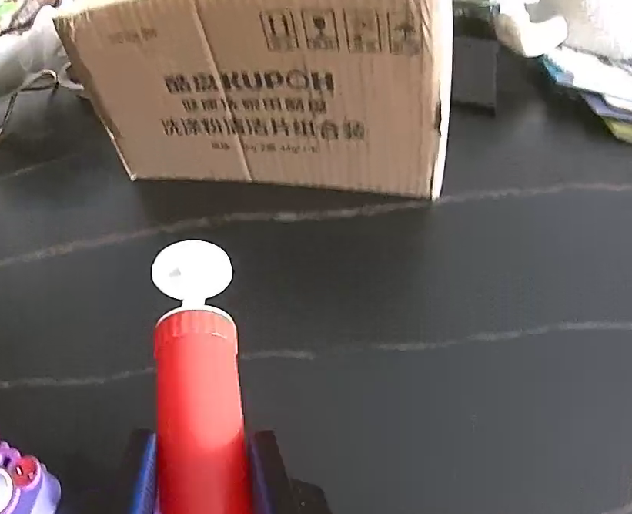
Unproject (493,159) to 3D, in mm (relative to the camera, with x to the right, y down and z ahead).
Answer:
(138, -76, 341)

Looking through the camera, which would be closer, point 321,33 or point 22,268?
point 321,33

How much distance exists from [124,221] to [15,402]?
0.15m

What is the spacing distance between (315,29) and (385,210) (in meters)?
0.12

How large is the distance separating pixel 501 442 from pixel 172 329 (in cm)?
16.1

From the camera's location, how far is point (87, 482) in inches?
7.49

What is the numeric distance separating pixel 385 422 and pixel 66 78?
531 mm

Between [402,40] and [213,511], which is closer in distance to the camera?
[213,511]

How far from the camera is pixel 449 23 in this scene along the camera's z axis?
222mm

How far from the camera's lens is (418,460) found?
0.20 meters

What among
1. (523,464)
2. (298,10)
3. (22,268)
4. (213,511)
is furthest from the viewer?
(22,268)

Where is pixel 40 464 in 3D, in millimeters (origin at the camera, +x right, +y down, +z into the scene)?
(-127, 97, 179)

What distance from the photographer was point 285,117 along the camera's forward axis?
0.28 metres

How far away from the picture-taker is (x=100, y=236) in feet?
1.03

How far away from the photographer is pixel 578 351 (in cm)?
22.8

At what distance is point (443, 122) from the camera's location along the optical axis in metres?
0.27

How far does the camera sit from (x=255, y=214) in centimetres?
31.4

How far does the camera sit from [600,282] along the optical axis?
25.8 cm

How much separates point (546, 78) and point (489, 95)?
0.12 metres

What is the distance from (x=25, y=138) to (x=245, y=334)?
0.39m

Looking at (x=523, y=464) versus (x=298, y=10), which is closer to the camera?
(x=523, y=464)

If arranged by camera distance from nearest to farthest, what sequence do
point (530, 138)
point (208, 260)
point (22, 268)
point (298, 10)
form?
point (208, 260), point (298, 10), point (22, 268), point (530, 138)

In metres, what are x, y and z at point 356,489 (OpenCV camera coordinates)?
(0.022, 0.099, 0.188)
